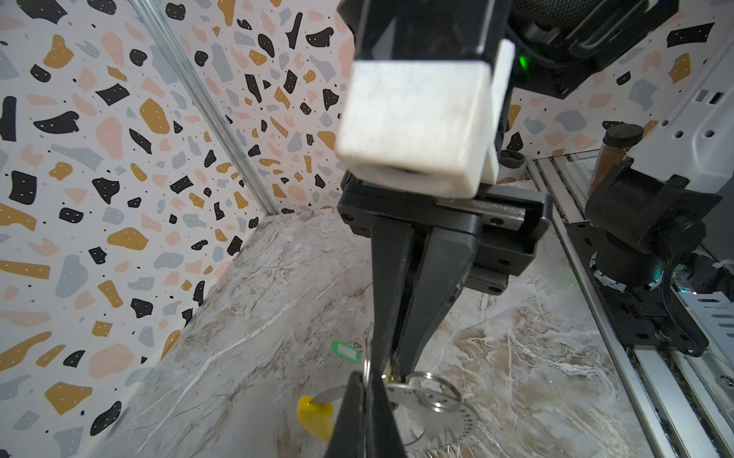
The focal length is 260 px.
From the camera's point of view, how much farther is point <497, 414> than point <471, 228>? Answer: Approximately 176 millimetres
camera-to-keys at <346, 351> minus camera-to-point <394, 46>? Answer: Approximately 325 millimetres
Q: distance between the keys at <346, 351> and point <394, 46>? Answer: Approximately 376 millimetres
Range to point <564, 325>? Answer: Approximately 330 millimetres
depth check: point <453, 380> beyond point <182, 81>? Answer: No
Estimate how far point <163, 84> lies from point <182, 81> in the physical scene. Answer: Approximately 48 millimetres
